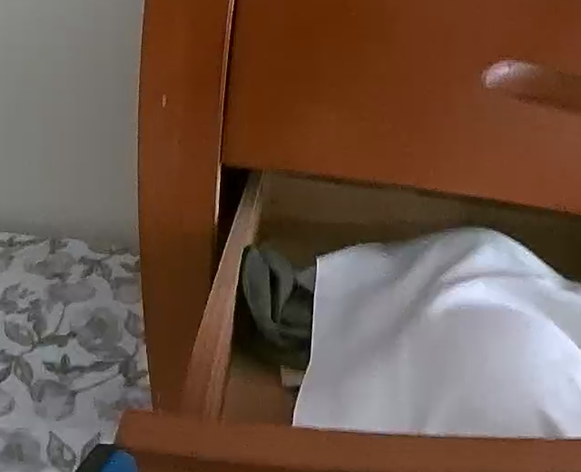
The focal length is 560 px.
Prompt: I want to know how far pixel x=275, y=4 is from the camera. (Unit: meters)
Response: 0.28 m

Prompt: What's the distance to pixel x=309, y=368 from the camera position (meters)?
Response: 0.28 m

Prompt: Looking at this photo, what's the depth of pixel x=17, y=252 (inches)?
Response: 29 in

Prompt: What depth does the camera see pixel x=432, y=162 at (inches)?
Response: 13 in

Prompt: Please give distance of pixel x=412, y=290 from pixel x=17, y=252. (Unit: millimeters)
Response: 628 mm

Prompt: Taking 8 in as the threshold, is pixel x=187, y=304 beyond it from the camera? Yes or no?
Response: yes

